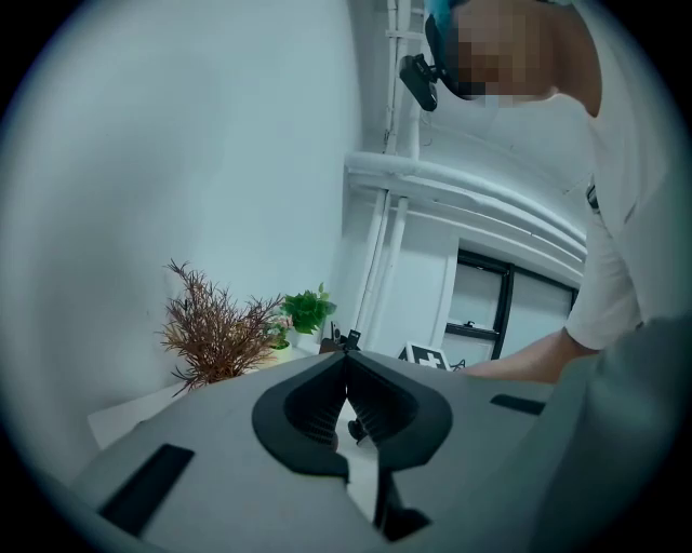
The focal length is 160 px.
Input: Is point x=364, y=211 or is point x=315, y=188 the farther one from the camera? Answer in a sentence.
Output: For point x=364, y=211 versus point x=315, y=188, the deeper object is point x=364, y=211.
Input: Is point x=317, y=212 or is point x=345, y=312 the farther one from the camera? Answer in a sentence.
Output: For point x=317, y=212 versus point x=345, y=312, the deeper object is point x=345, y=312.
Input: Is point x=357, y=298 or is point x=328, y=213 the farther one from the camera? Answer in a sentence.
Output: For point x=357, y=298 versus point x=328, y=213, the deeper object is point x=357, y=298.
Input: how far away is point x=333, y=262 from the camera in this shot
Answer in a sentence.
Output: The distance from the camera to point x=333, y=262 comes out to 4.8 ft.
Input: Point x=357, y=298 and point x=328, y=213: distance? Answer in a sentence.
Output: Point x=328, y=213 lies at a distance from point x=357, y=298 of about 2.2 ft.
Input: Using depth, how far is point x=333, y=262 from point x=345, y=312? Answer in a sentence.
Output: A straight line from point x=333, y=262 to point x=345, y=312 would be 1.6 ft long.
